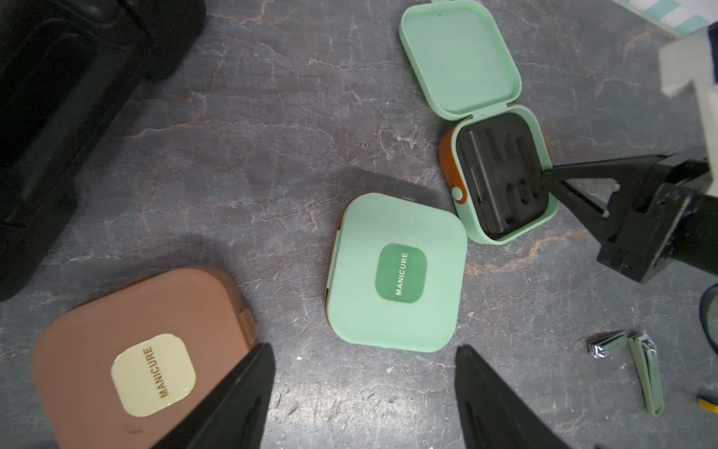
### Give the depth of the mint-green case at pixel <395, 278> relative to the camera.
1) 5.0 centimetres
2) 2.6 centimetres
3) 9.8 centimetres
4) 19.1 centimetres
4)

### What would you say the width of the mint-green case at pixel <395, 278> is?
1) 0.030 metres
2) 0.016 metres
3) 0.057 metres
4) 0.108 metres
4)

